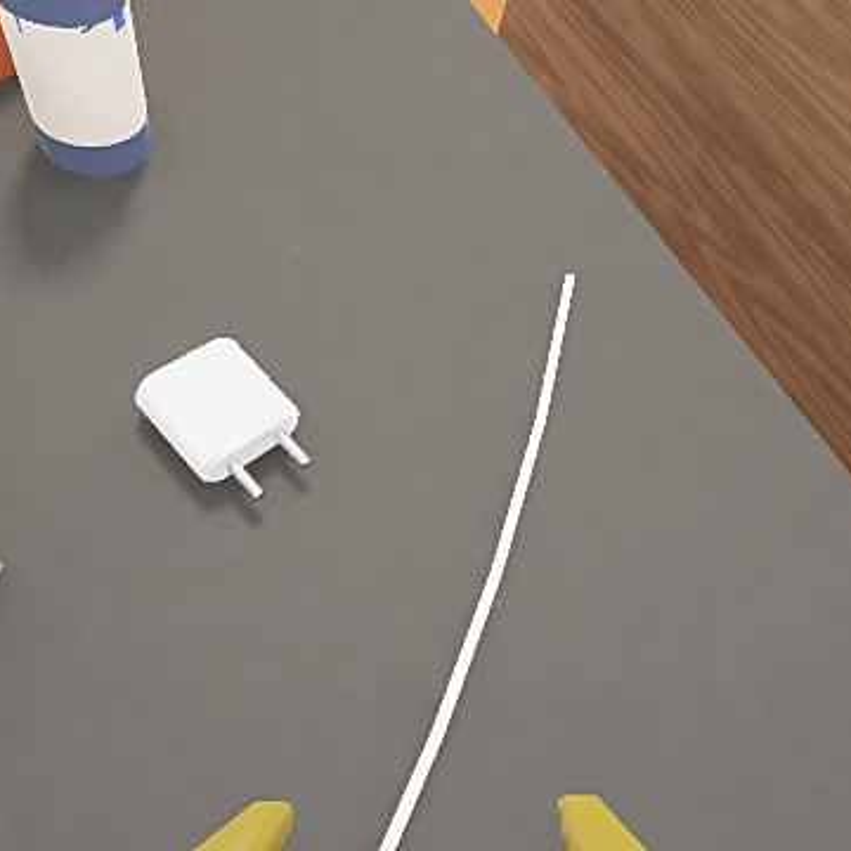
TCP lateral offset to the plug ... Left by 7.6 cm
alignment offset from the gripper's centerline to the bottle ... Left by 13.5 cm and up by 19.0 cm
point (x=476, y=655) or point (x=308, y=98) closer to end-of-arm tool ... Point (x=476, y=655)
TCP centering move for point (x=206, y=294) ... Left by 9.7 cm and up by 11.7 cm
